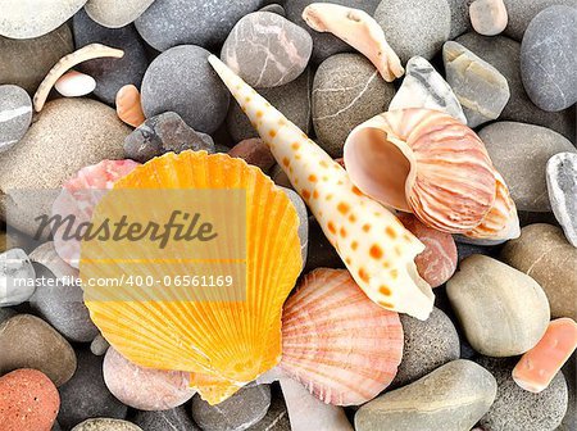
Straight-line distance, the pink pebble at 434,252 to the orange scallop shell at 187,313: 0.080 m.
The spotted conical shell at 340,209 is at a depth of 0.402 m.
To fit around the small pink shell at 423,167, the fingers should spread 0.031 m.
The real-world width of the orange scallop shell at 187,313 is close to 0.066 m.
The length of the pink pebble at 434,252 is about 0.023 m.
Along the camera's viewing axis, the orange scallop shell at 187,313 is 0.389 m out.
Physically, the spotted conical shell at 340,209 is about 0.103 m in length.
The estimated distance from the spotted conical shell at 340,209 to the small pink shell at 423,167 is 0.032 m.
